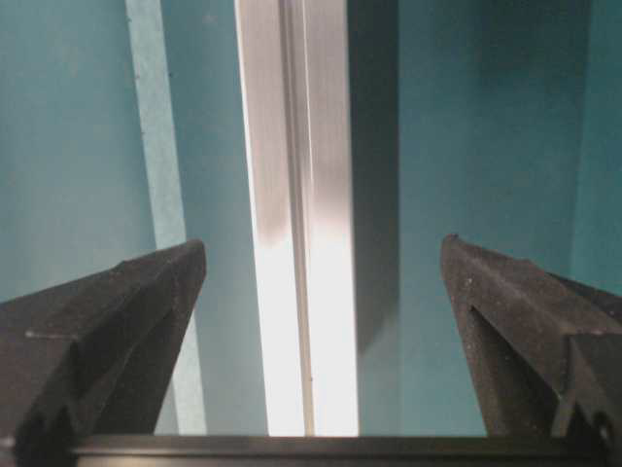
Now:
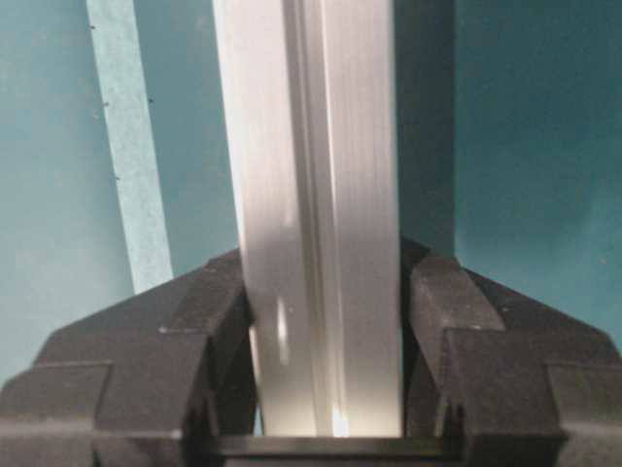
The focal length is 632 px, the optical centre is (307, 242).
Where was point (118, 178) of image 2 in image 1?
[144, 133]
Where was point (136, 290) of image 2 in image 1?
[155, 222]
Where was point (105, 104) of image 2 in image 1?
[136, 77]
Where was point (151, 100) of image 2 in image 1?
[170, 74]
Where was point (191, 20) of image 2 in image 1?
[202, 16]
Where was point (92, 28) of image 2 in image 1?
[129, 21]
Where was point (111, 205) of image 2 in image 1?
[138, 155]
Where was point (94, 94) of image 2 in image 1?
[129, 70]
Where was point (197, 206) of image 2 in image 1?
[204, 156]
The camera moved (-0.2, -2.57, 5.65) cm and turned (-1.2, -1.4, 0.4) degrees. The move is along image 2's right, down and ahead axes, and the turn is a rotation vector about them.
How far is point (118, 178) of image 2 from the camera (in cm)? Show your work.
In image 1: (144, 133)
Lens distortion: small
Corrected for the turn = (144, 133) rotated by (1.2, 1.4, -0.4) degrees = (159, 121)
Disparity in y = 121 - 178 = -57 px
Pixels from centre = 121 - 242 = -121 px
Depth = (focal length × move down - pixels from centre × move ahead) / disparity = (632 × (-2.57) - (-121) × 5.65) / (-57) = (-1624.24 - (-683.65)) / (-57) = -940.59 / (-57) = 16.5 cm
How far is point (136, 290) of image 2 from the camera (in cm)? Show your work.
In image 1: (155, 222)
Lens distortion: small
Corrected for the turn = (155, 222) rotated by (1.2, 1.4, -0.4) degrees = (171, 210)
Disparity in y = 210 - 290 = -80 px
Pixels from centre = 210 - 242 = -32 px
Depth = (focal length × move down - pixels from centre × move ahead) / disparity = (632 × (-2.57) - (-32) × 5.65) / (-80) = (-1624.24 - (-180.8)) / (-80) = -1443.44 / (-80) = 18.0 cm
